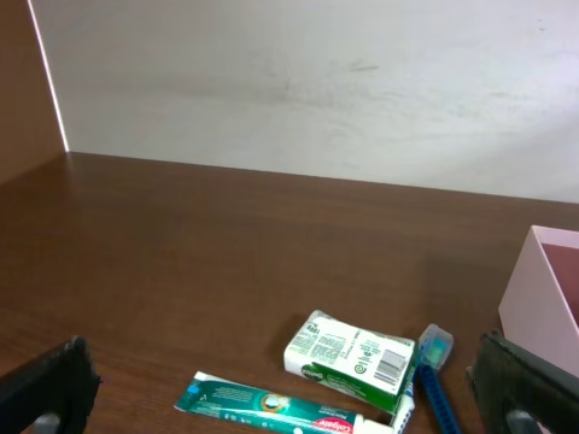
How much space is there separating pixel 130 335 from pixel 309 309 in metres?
0.16

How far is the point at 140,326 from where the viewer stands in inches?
13.42

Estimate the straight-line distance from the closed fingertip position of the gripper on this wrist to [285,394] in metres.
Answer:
0.21

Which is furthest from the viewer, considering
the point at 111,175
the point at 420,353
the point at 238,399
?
the point at 111,175

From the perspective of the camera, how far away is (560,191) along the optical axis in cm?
57.0

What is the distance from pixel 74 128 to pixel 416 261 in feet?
2.03

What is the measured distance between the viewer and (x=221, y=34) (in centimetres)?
56.4

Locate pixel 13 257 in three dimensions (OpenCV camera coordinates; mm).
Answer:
(-303, 45, 425)

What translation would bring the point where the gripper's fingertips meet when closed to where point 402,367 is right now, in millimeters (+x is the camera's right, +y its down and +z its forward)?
(78, 68, 169)

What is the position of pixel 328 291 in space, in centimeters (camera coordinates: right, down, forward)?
(3.9, 7.3, 38.8)

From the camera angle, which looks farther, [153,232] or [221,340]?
[153,232]

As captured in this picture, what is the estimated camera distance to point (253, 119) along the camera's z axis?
61.4cm

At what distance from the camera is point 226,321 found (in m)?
0.35

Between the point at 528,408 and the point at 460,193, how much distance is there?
567 millimetres

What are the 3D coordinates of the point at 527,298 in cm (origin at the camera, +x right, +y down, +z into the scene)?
(18.4, 6.3, 30.1)

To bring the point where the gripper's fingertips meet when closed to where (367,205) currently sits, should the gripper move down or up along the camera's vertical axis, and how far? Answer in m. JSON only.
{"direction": "up", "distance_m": 0.050}

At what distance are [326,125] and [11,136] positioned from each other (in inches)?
19.13

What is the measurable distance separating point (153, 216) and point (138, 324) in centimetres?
20.1

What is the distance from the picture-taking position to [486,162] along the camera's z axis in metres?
0.57

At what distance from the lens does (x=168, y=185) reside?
1.962 feet

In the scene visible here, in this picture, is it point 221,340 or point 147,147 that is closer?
point 221,340

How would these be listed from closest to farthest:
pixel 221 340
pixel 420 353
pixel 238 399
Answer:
pixel 238 399 → pixel 420 353 → pixel 221 340

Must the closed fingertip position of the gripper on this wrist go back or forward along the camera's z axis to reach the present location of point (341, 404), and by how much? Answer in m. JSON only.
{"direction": "forward", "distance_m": 0.182}

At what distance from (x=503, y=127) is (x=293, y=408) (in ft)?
1.59

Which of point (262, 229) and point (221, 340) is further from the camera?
point (262, 229)

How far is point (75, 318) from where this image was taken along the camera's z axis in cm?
34.7

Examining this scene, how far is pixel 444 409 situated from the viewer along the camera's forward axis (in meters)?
0.27
